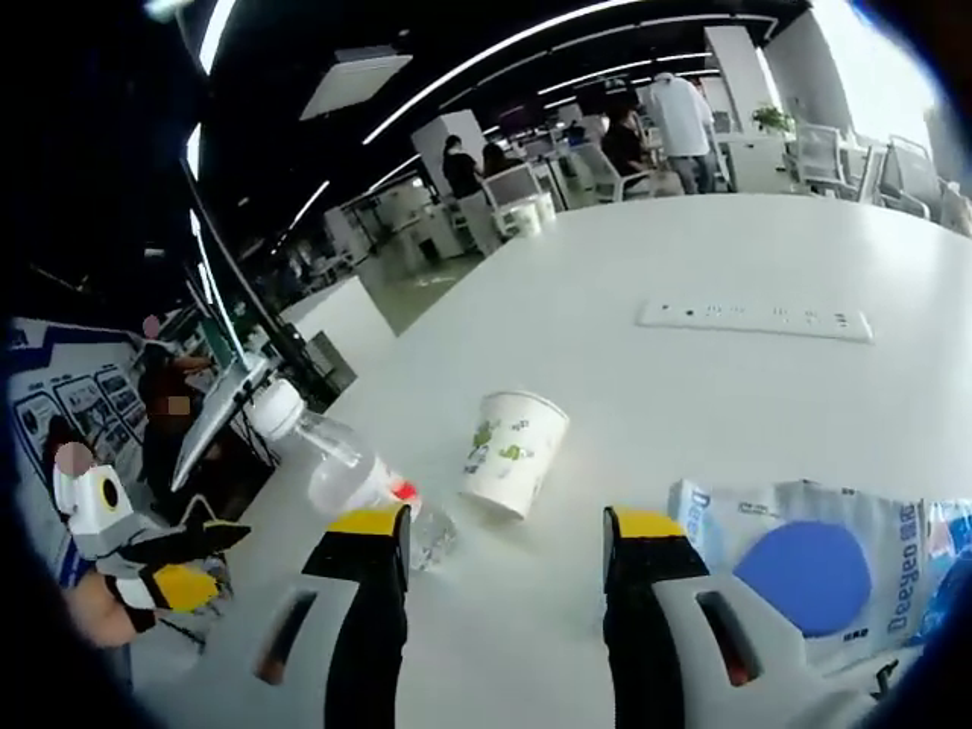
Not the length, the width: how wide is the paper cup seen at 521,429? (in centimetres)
5.7 cm
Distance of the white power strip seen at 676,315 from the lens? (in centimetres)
32.6 cm
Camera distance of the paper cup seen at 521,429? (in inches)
8.5 in
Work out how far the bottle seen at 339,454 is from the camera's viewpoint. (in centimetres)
15.4 cm
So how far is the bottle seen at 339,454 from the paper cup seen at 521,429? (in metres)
0.120 m
